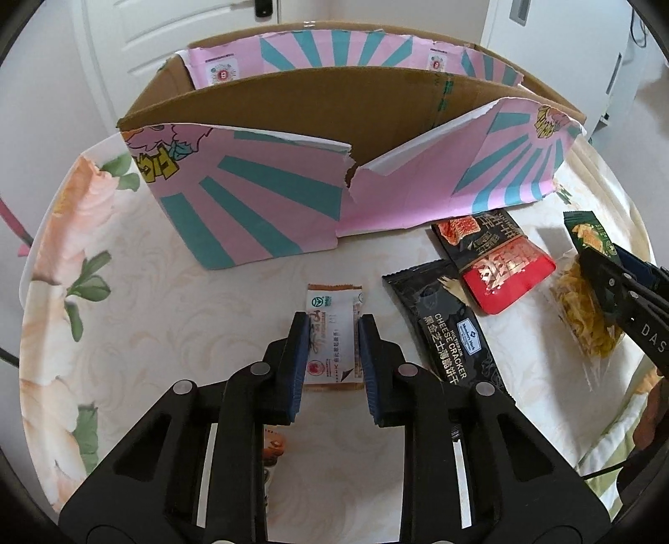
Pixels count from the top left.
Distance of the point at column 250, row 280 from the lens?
14 cm.

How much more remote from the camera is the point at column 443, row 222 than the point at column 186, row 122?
9 cm.

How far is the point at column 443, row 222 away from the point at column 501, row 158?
6 cm.

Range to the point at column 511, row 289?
12 cm.

